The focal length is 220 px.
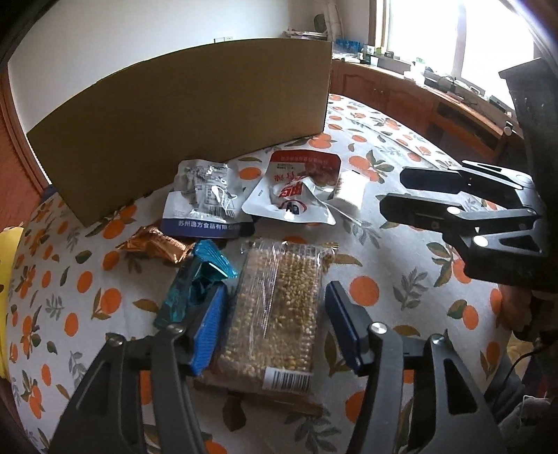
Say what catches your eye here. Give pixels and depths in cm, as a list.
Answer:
- grain bar pack (279, 307): 10.0 cm

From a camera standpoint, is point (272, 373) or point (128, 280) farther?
point (128, 280)

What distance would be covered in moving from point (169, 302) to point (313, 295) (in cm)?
7.9

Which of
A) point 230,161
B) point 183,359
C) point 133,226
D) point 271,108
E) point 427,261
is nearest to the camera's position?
point 183,359

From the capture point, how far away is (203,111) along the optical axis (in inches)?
6.18

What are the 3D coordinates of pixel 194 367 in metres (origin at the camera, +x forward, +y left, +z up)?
(0.061, 0.030, -0.048)

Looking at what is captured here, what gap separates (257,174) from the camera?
198mm

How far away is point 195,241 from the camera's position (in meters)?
0.140

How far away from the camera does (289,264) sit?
0.115 m

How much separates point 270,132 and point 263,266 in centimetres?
16.0

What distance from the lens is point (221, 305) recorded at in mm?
102

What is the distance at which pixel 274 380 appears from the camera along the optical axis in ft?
0.253

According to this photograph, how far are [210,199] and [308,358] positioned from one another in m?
0.123

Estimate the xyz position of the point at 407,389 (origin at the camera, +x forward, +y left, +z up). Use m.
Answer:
(0.081, -0.075, -0.091)

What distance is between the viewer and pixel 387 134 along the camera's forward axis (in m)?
0.269

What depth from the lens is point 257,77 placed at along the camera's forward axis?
6.16 inches

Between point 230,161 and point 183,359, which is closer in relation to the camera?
point 183,359

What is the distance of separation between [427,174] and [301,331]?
0.487 ft
